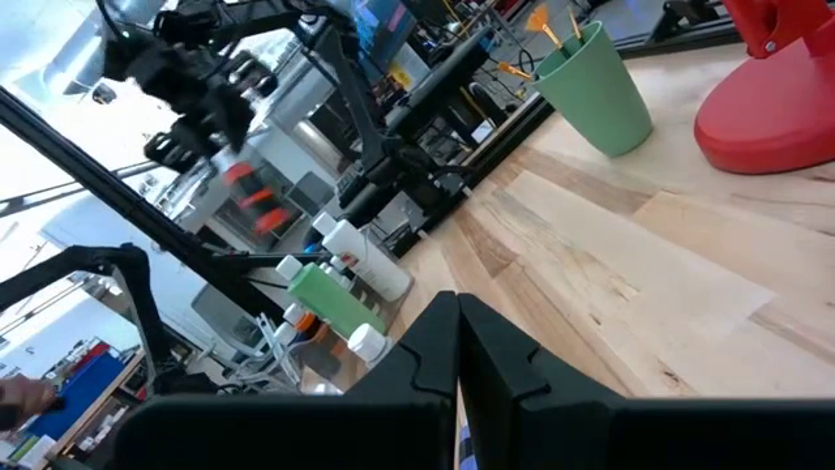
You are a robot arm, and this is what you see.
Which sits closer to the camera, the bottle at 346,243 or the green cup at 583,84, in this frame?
green cup
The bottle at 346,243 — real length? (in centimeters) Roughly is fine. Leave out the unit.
17
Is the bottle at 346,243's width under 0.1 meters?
Yes
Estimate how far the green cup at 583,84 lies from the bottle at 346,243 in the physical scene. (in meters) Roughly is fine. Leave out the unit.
0.36
